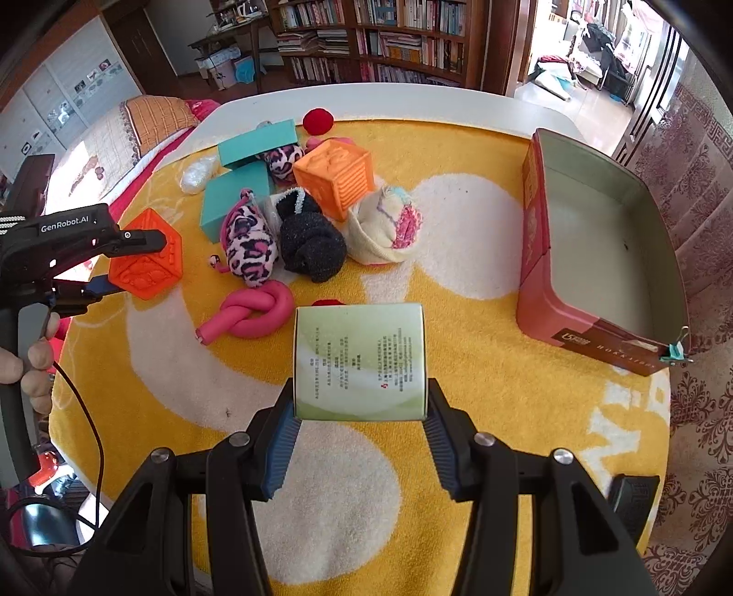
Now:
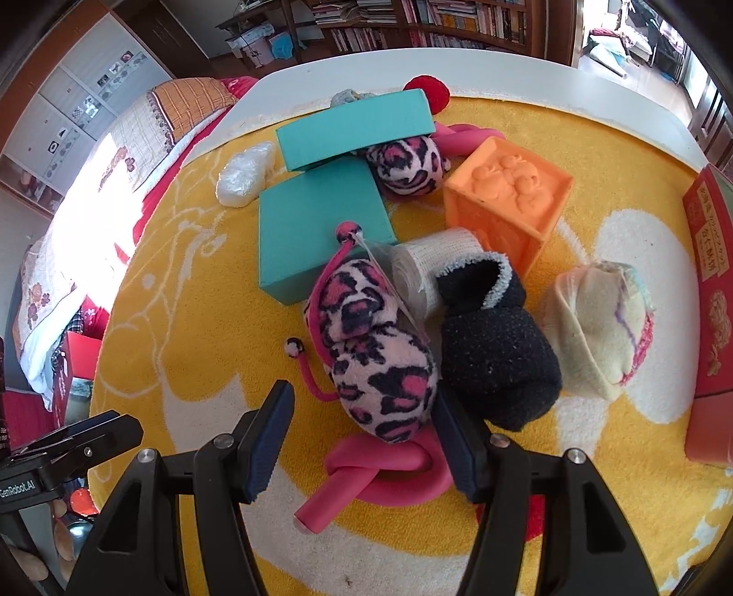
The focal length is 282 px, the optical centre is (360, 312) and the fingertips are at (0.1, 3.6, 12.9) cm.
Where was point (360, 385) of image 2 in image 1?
[236, 247]
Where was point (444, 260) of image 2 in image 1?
[280, 197]
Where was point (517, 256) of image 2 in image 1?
[329, 195]
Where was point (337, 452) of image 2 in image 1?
[225, 300]
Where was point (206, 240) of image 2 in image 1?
[170, 215]
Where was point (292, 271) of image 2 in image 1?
[217, 216]
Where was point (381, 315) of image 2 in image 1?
[255, 227]
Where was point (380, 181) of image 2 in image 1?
[270, 172]
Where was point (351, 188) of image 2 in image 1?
[254, 176]
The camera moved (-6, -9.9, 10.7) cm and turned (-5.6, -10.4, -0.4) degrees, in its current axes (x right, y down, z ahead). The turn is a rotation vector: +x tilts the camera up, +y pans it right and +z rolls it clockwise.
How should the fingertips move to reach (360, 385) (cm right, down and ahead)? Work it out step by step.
Match in image 1: (236, 247)
Lens distortion: small
Without the rotation = (236, 247) rotated by (5.6, 10.4, 0.4) degrees = (291, 221)
Parallax in y = 221 - 385 = -164 px
Pixels from centre = 221 - 312 = -91 px
Depth = (focal length · move down - pixels from centre · move ahead) / parallax = (282 · (-9.9) - (-91) · 10.7) / (-164) = (-2791.8 - (-973.7)) / (-164) = -1818.1 / (-164) = 11.1 cm
Right of the camera = (x - centre x) · depth / focal length = (360 - 360) · 11.1 / 282 = 0.0 cm
Down from the camera = (y - centre y) · depth / focal length = (385 - 312) · 11.1 / 282 = 2.9 cm
From the fingertips = (right, down, depth) - fingertips = (0.0, 2.9, 11.1) - (0.1, 3.6, 12.9) = (-0.1, -0.7, -1.8) cm
Between the fingers? maybe
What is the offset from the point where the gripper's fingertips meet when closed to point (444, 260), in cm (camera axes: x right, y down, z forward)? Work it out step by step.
Match in image 1: (280, 197)
Lens distortion: too large to triangulate
Estimated depth ≈ 12.2 cm
Right of the camera ≈ 3.8 cm
Down from the camera ≈ -2.4 cm
From the fingertips = (right, down, depth) - fingertips = (3.8, -2.4, 12.2) - (0.1, 3.6, 12.9) = (3.7, -6.0, -0.7) cm
Between the fingers? no
